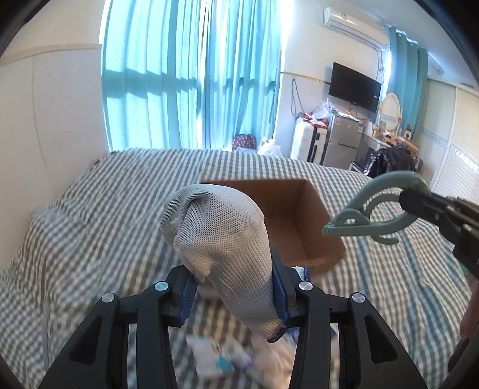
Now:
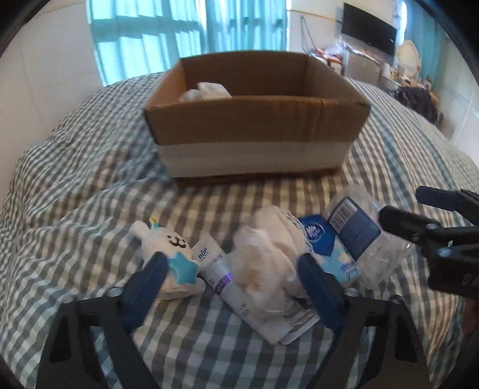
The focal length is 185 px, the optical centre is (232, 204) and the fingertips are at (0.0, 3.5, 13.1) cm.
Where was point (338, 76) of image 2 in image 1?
[326, 210]
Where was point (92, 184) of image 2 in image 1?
[129, 288]
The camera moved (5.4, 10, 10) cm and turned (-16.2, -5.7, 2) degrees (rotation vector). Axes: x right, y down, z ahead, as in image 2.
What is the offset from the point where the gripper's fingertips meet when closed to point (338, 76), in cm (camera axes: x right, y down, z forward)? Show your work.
Same point in image 1: (326, 210)
Lens distortion: too large to triangulate
Depth ≈ 16.3 cm
Right of the camera ≈ 13.4 cm
Down from the camera ≈ -16.3 cm
From the fingertips = (right, down, depth) - fingertips = (13.4, -16.3, 16.3) - (0.0, 3.5, 13.1) = (13.4, -19.8, 3.2) cm
Would the fingertips close on that exact spot? no
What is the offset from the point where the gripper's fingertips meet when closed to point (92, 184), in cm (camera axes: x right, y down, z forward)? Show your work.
Same point in image 1: (129, 288)
Lens distortion: too large to triangulate
Depth ≈ 20.8 cm
Right of the camera ≈ -20.0 cm
Down from the camera ≈ -3.0 cm
From the fingertips = (right, down, depth) - fingertips = (-20.0, -3.0, 20.8) - (0.0, 3.5, 13.1) = (-20.0, -6.5, 7.7) cm
Would the fingertips close on that exact spot? no
